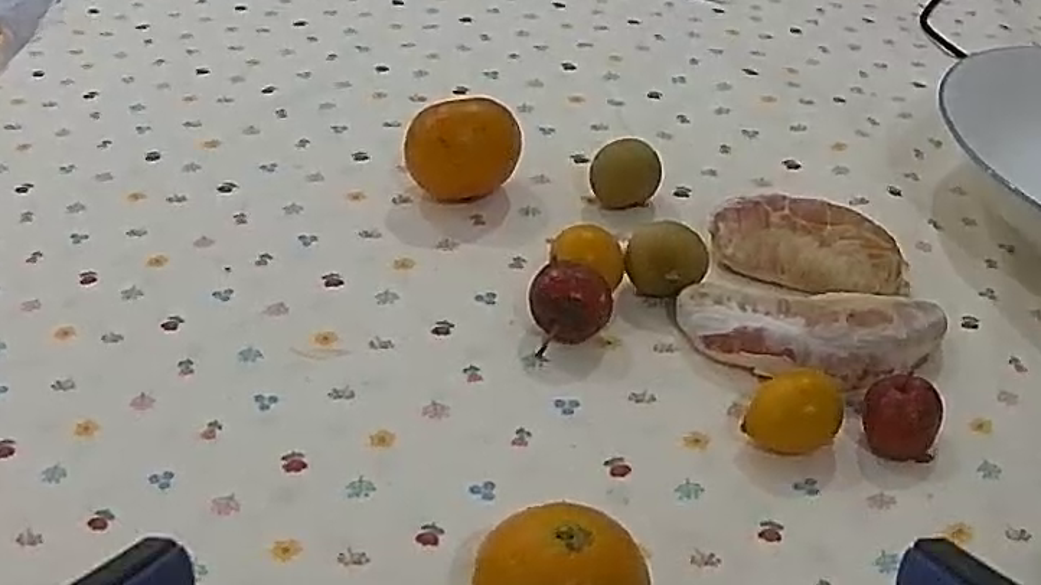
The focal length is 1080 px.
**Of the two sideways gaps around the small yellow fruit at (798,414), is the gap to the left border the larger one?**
yes

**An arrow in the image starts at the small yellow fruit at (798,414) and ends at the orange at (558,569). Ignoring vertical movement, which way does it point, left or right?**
left

